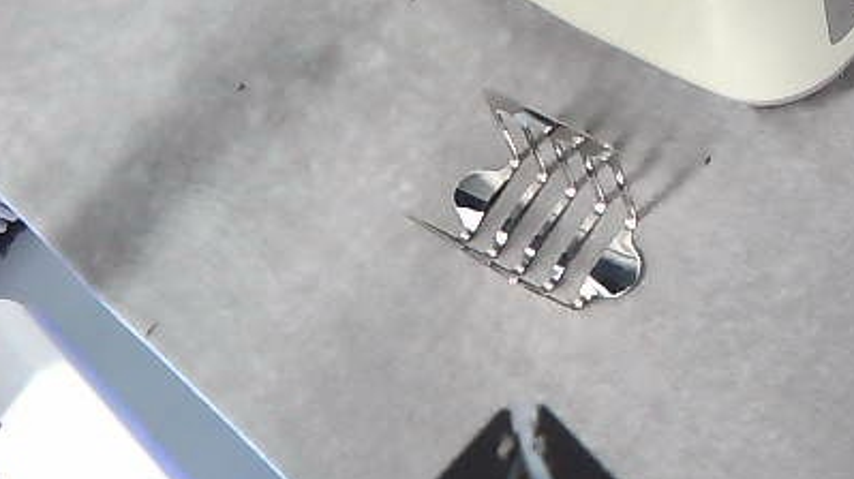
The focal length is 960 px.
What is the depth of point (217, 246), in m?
0.561
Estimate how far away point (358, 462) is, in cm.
48.2
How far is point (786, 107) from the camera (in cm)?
46.6
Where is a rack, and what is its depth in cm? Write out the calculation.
Position in the image: (551, 208)
Edge pixels: (511, 281), (595, 137)
Apparent size = sqrt((595 - 511)^2 + (281 - 137)^2) = 167 px
True size: about 8.6 cm
Distance = focal length * true size / apparent size = 960 * 8.6 / 167 = 49.4 cm
